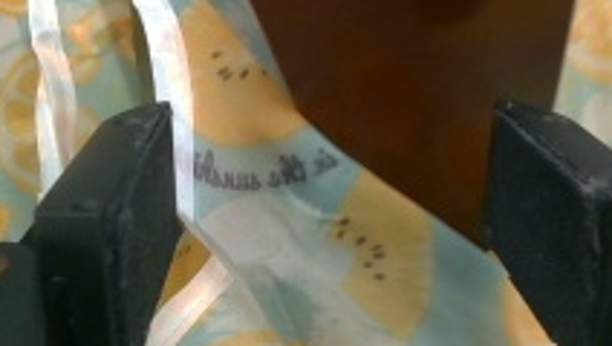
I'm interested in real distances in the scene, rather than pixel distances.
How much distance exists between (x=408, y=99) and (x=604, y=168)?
46 mm

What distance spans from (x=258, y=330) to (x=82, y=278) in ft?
0.200

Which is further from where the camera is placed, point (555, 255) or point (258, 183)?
point (258, 183)

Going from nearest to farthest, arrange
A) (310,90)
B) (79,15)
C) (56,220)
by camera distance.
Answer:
(56,220) < (310,90) < (79,15)

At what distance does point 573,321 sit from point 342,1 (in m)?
0.056

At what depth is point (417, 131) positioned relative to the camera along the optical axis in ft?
0.407

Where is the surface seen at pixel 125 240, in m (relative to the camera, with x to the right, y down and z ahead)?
(-0.021, 0.008, 0.073)

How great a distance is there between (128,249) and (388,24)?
5.5 centimetres

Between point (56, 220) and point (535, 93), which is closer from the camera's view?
point (56, 220)

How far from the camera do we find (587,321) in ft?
0.249

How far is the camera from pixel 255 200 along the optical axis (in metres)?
0.128

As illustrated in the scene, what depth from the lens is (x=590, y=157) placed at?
0.081 m

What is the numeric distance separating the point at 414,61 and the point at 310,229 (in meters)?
0.040

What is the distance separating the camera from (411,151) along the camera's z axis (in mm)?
130

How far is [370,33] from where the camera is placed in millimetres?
103

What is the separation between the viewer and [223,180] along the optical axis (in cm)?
12.3

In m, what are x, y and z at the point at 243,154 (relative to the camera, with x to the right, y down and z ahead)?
(-0.013, -0.004, 0.127)

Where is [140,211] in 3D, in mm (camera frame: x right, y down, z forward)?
(-21, 5, 80)

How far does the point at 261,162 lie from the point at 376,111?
0.085 ft

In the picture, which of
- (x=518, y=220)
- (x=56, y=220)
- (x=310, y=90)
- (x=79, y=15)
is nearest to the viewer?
(x=56, y=220)

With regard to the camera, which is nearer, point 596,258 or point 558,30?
point 596,258

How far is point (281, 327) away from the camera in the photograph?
0.125 metres

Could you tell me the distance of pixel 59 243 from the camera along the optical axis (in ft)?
0.229
